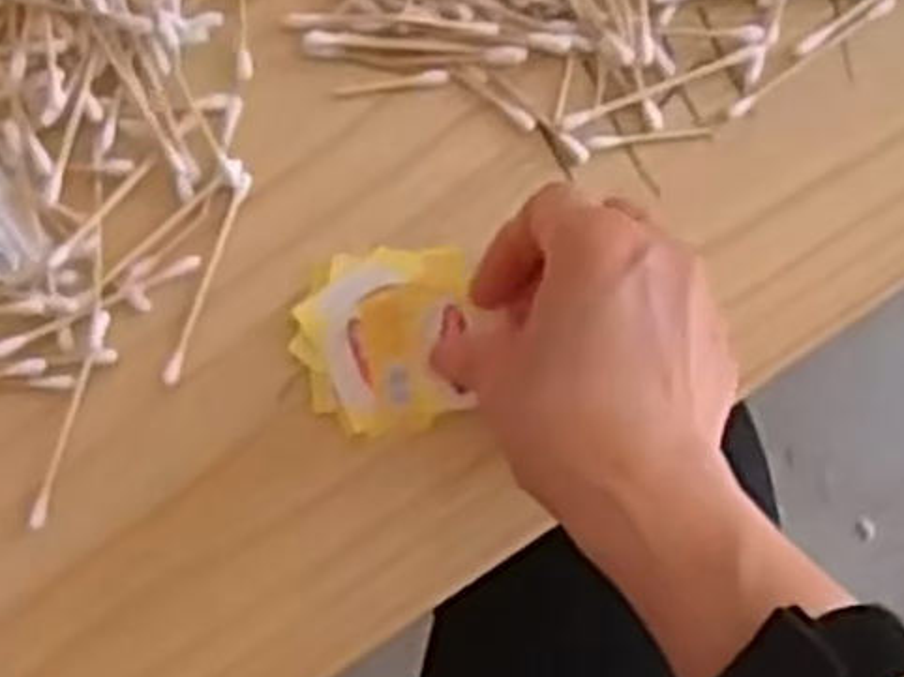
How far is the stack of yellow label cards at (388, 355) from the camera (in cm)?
47.7
